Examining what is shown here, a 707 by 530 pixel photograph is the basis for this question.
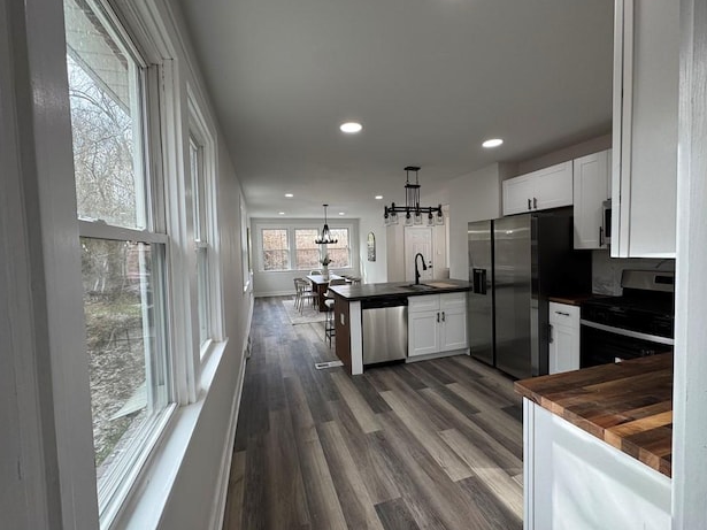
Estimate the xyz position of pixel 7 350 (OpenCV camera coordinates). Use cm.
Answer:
(-33, 8, 29)

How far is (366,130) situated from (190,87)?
1563mm

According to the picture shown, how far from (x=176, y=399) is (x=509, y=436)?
2290mm

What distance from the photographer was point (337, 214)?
29.9ft

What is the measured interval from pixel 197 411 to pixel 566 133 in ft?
12.1

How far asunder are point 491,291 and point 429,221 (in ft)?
3.62

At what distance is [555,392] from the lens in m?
1.14

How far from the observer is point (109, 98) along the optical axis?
0.83m

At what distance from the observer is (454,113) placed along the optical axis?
7.83 feet

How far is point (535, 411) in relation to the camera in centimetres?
118

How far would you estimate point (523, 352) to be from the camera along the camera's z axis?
3.18 metres

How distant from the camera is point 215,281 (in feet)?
7.00

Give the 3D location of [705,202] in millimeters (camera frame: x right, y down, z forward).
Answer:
(550, -97, 488)

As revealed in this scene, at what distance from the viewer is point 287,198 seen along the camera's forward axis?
602 cm

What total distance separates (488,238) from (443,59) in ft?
7.62

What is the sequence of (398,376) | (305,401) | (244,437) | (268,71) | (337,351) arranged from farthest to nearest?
(337,351)
(398,376)
(305,401)
(244,437)
(268,71)

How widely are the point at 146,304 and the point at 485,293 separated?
349cm

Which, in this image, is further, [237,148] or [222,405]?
[237,148]

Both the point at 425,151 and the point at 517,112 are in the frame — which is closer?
the point at 517,112

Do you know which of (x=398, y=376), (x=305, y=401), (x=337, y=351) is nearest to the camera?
(x=305, y=401)

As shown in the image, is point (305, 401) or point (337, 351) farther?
point (337, 351)

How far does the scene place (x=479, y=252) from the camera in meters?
3.71

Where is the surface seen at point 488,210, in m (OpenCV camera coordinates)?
(1.76, -0.71, 4.05)
